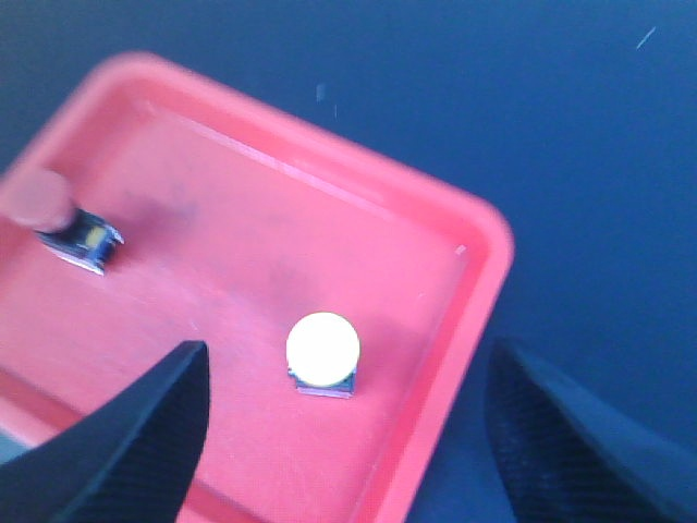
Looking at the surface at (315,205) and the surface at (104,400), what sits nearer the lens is the surface at (104,400).
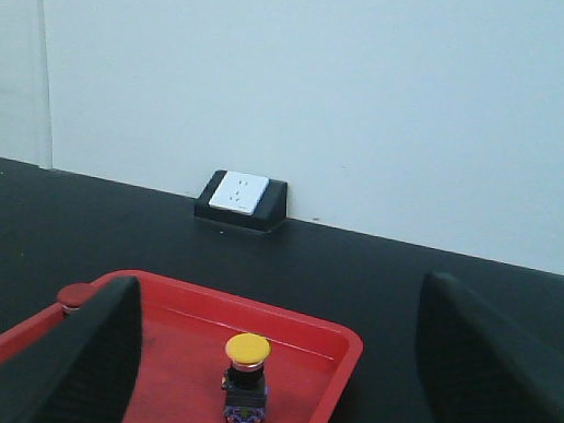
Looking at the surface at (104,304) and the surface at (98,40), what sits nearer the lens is the surface at (104,304).
